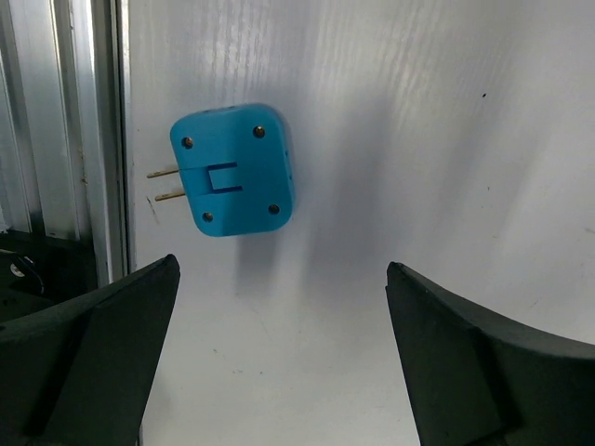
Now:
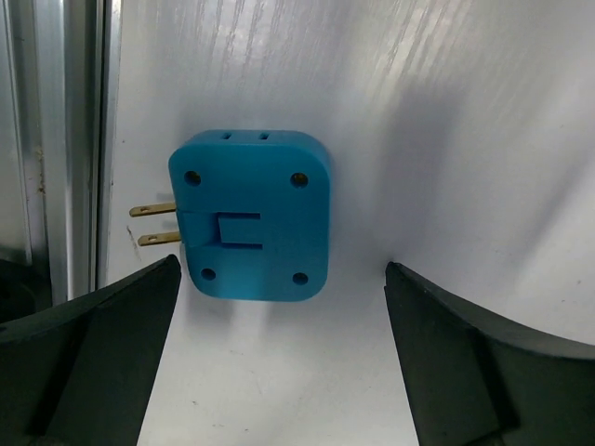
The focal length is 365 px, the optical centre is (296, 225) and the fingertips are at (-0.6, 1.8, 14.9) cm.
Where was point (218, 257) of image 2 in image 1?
[212, 202]
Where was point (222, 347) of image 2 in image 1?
[229, 291]
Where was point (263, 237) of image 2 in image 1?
[241, 180]
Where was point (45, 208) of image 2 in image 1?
[86, 195]
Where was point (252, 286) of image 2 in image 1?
[240, 222]
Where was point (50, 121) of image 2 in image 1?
[87, 124]
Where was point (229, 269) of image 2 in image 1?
[221, 211]
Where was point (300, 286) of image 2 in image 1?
[274, 216]
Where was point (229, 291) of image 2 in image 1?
[224, 229]
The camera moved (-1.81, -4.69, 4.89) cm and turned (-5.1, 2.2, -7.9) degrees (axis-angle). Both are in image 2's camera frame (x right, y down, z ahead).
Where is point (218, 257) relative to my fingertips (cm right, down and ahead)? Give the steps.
Match in image 1: (212, 202)
Lens distortion: small
Corrected for the turn = (212, 202) rotated by (5.1, -2.2, 7.9) degrees = (202, 156)
Shift in y = 156 - 257 = -101 px
Pixels from centre = 156 - 225 = -69 px
Depth = (focal length * move down - pixels from centre * move ahead) / shift = (365 * (-4.69) - (-69) * 4.89) / (-101) = (-1711.85 - (-337.41)) / (-101) = -1374.44 / (-101) = 13.6 cm
Right of the camera = (x - centre x) * depth / focal length = (218 - 296) * 13.6 / 365 = -2.9 cm
Down from the camera = (y - centre y) * depth / focal length = (257 - 225) * 13.6 / 365 = 1.2 cm
Offset = (right, down, depth) - fingertips = (-2.9, 1.2, 13.6) - (-0.6, 1.8, 14.9) = (-2.3, -0.6, -1.3) cm
Is that point where the fingertips would close? maybe
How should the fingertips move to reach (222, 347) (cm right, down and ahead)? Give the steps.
Match in image 1: (229, 291)
Lens distortion: small
Corrected for the turn = (229, 291) rotated by (5.1, -2.2, 7.9) degrees = (209, 248)
Shift in y = 248 - 347 = -99 px
Pixels from centre = 248 - 225 = 23 px
Depth = (focal length * move down - pixels from centre * move ahead) / shift = (365 * (-4.69) - 23 * 4.89) / (-99) = (-1711.85 - 112.47) / (-99) = -1824.32 / (-99) = 18.4 cm
Right of the camera = (x - centre x) * depth / focal length = (222 - 296) * 18.4 / 365 = -3.7 cm
Down from the camera = (y - centre y) * depth / focal length = (347 - 225) * 18.4 / 365 = 6.2 cm
Offset = (right, down, depth) - fingertips = (-3.7, 6.2, 18.4) - (-0.6, 1.8, 14.9) = (-3.1, 4.4, 3.5) cm
Is that point where the fingertips would close? no
